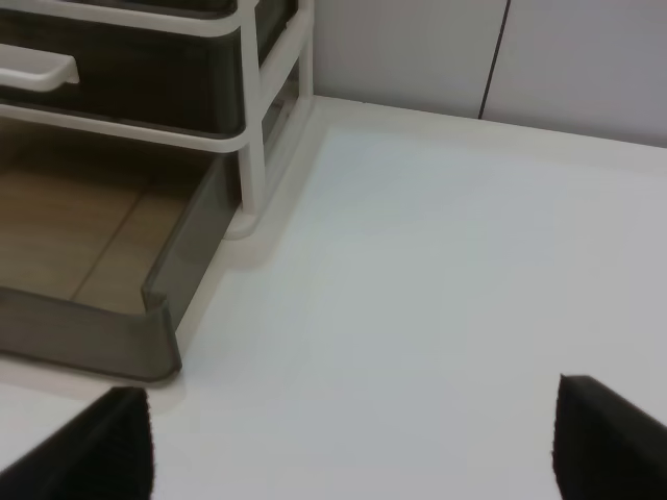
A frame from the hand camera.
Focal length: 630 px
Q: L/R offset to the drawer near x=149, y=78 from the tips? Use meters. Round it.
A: left 0.12 m
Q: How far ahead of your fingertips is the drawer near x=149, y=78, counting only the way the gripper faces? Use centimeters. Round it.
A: roughly 34 cm
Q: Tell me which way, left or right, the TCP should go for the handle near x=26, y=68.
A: left
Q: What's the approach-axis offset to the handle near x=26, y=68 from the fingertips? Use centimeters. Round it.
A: roughly 32 cm
